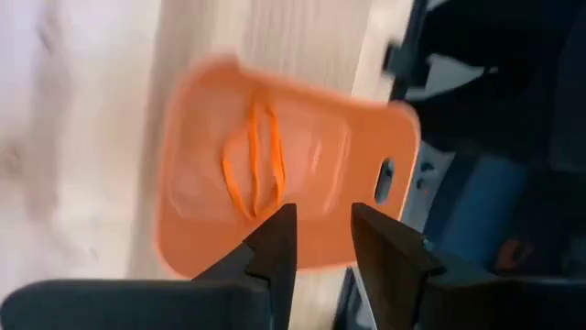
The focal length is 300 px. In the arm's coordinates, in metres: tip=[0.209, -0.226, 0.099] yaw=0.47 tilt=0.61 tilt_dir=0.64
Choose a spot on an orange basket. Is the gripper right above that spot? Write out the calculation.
Orange basket: pixel (274, 165)
Where the gripper would land: (224, 167)
Error right in the image ≈ 0.033 m
Error up in the image ≈ -0.002 m
Image right, in the arm's axes = (cos(yaw), sin(yaw)) = (cos(0.47), sin(0.47)) = (0.892, 0.453)
Image up, in the arm's axes = (-sin(yaw), cos(yaw)) = (-0.453, 0.892)
Move = error right · image right + error up · image up = 0.033 · (0.892, 0.453) + (-0.002) · (-0.453, 0.892) = (0.030, 0.013) m
New position = tip + move = (0.209, -0.226) + (0.030, 0.013) = (0.239, -0.213) m
Distance to move = √(0.030² + 0.013²) = 0.033 m
Lined up (within 0.02 m)? 0.033 ≥ 0.02, so no
